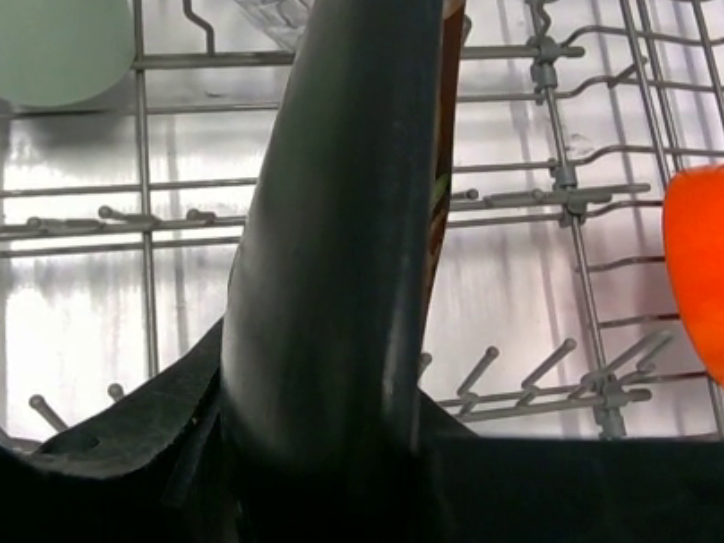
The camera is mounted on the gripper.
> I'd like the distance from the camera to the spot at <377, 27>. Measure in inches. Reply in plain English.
The spot at <377, 27> lies at roughly 2.9 inches from the camera.
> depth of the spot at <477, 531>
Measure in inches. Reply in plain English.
The camera sees the spot at <477, 531> at a depth of 1.2 inches.
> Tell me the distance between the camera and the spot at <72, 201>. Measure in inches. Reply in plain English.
The spot at <72, 201> is at a depth of 13.7 inches.
